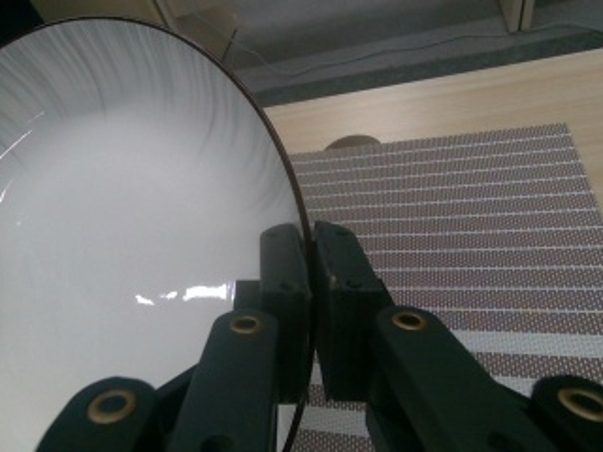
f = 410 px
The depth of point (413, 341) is 7 centimetres.
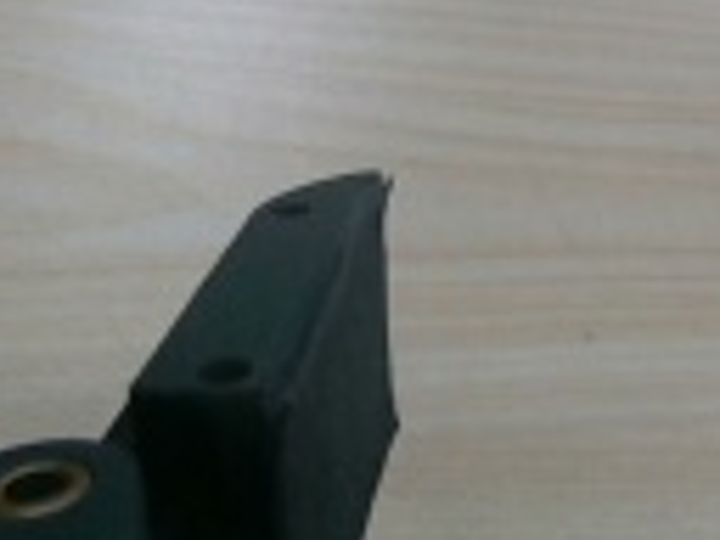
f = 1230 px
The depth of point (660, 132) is 24 centimetres.
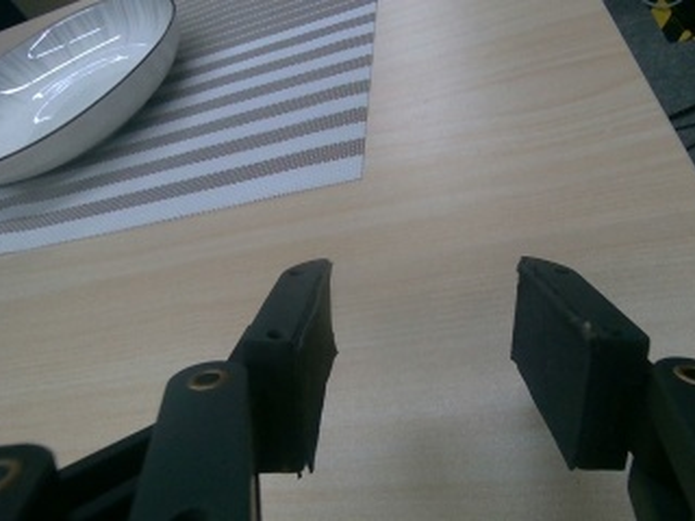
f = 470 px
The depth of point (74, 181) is 29 centimetres.
